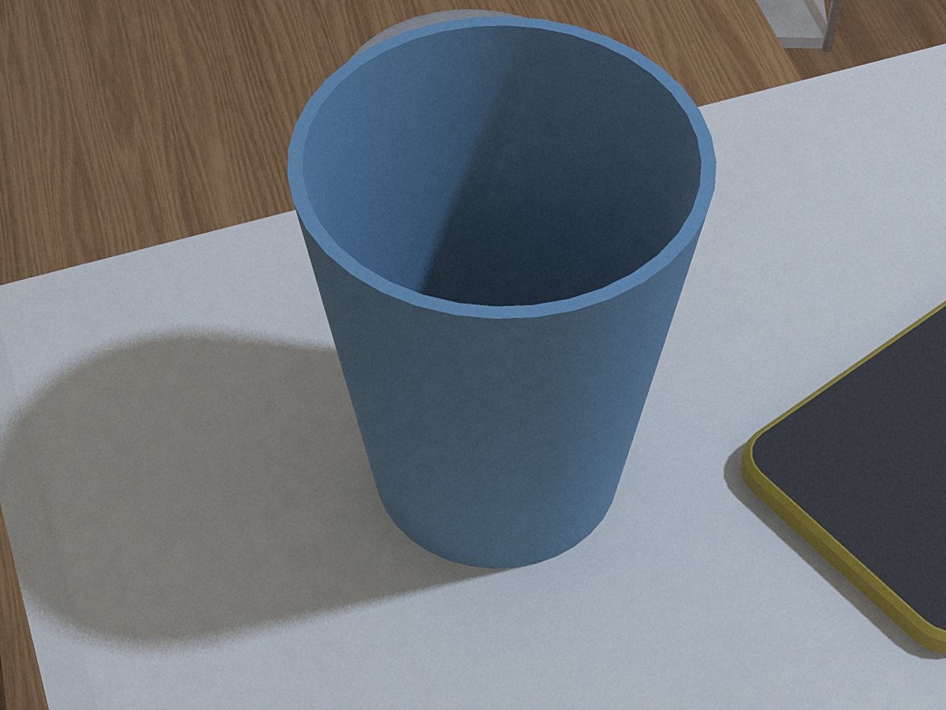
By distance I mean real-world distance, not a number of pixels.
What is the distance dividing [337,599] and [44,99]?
893mm

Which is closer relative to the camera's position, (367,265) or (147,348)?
(367,265)

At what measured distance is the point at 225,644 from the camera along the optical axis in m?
0.41

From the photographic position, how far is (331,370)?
0.46m

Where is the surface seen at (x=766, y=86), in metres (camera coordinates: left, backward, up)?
(-0.204, -1.247, 0.187)

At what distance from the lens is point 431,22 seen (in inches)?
49.76

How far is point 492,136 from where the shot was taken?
0.41m

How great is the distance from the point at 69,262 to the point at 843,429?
0.79m

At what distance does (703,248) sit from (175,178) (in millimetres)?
753

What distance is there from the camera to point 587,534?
0.43 metres

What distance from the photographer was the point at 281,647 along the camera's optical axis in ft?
1.35

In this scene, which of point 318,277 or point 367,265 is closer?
point 318,277

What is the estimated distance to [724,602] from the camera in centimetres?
41.8

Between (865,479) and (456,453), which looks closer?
(456,453)

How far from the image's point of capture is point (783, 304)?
47.6 cm

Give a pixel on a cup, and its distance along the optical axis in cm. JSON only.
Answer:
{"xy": [496, 219], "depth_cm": 42.3}

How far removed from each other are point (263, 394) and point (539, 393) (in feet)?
0.39

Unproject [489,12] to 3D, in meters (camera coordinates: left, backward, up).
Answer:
(-0.012, -1.268, 0.242)
